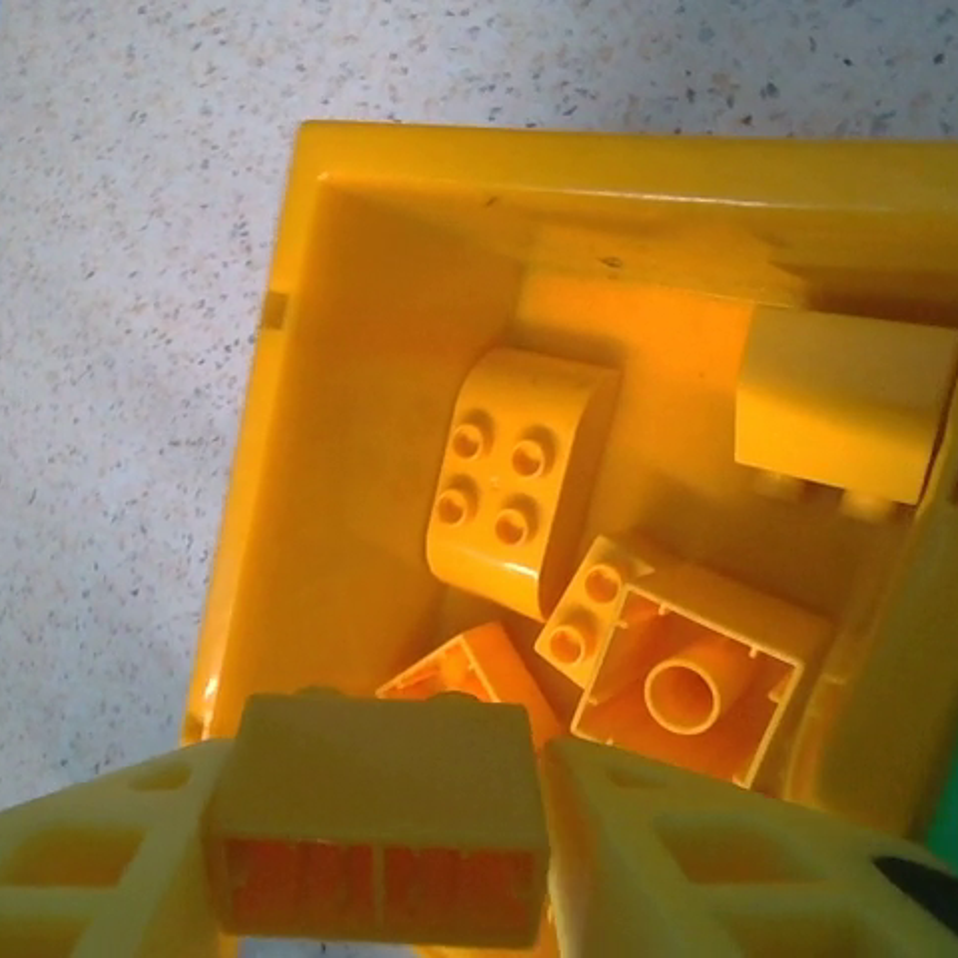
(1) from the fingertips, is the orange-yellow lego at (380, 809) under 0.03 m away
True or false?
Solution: True.
